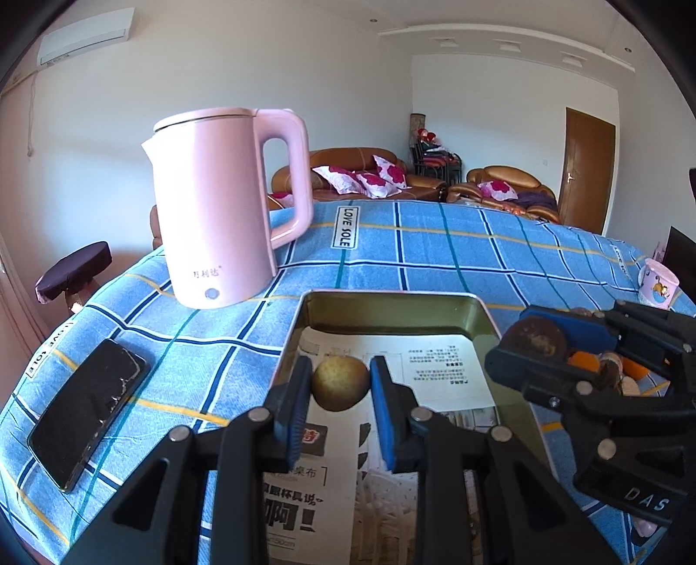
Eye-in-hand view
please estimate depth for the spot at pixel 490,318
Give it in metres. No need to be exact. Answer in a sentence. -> The camera is separated from the spot at pixel 490,318 by 0.18 metres.
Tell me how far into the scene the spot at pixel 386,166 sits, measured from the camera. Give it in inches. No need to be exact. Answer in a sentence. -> The spot at pixel 386,166 is at a depth of 112 inches.
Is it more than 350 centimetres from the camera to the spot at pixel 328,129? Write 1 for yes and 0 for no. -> 0
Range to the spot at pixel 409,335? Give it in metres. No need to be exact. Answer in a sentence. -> The range from the camera to the spot at pixel 409,335 is 0.23 metres.
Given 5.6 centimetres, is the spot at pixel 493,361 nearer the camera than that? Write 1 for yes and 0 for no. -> 0
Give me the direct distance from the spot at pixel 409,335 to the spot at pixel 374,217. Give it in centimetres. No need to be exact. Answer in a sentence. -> The Euclidean distance from the spot at pixel 409,335 to the spot at pixel 374,217 measures 23 centimetres.
